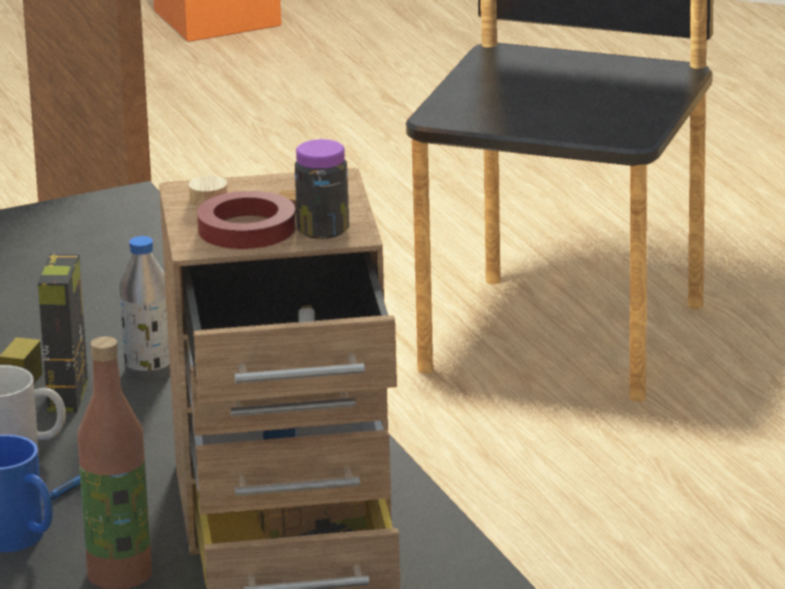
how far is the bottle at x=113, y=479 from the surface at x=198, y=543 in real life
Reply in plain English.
Best guess: 0.19m.
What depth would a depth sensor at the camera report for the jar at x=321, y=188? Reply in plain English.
Its depth is about 3.95m.
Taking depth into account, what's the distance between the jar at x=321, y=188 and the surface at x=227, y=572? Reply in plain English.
It's about 0.45m.
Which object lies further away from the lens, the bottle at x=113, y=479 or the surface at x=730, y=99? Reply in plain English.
The surface at x=730, y=99 is farther.
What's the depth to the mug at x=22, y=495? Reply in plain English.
Looks like 4.09m.
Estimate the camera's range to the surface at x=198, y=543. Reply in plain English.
It's 4.11m away.
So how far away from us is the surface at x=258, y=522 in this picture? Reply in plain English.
About 4.14m.
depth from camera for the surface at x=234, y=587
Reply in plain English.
About 3.94m from the camera.
